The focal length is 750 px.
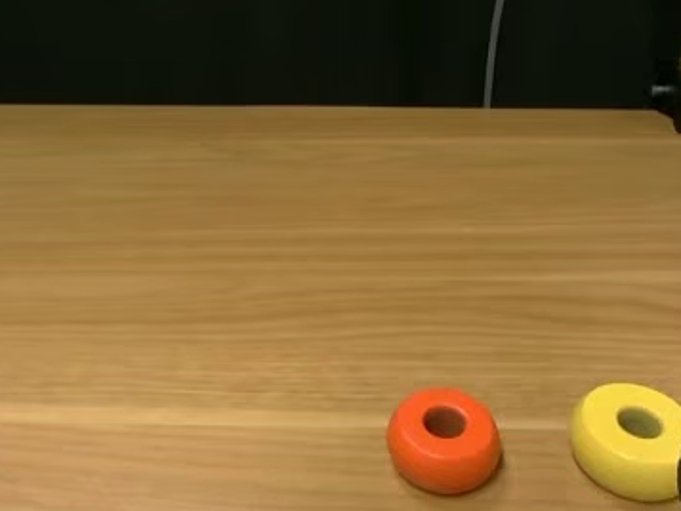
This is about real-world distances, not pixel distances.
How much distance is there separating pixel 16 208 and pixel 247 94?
0.906 ft

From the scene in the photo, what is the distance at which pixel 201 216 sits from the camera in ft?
1.53

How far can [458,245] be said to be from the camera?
44.0cm

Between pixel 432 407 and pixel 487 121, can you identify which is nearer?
pixel 432 407

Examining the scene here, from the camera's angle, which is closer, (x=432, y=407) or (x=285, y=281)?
(x=432, y=407)

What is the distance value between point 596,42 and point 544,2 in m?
0.06

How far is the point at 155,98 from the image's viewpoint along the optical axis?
27.04 inches

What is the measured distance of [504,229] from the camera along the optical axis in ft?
1.49

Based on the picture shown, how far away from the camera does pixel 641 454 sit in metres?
0.28

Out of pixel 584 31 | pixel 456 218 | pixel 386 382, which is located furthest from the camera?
pixel 584 31

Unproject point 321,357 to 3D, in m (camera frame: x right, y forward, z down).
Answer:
(-0.009, 0.357, 0.047)

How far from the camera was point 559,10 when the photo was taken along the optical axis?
654mm

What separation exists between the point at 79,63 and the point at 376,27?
10.82 inches

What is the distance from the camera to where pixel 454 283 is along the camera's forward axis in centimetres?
40.8

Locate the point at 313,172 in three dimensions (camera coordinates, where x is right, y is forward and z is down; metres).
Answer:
(-0.019, 0.518, -0.058)

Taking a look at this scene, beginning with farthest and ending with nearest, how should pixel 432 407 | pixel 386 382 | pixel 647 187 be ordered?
pixel 647 187
pixel 386 382
pixel 432 407

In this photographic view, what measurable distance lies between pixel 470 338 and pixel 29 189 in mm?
311

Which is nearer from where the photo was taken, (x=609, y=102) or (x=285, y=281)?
(x=285, y=281)

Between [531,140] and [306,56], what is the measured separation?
225 mm

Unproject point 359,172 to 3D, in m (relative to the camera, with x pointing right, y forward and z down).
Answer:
(0.013, 0.518, -0.058)

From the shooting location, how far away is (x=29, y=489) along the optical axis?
0.29 m

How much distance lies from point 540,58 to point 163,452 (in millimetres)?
519

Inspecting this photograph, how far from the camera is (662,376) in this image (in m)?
0.35
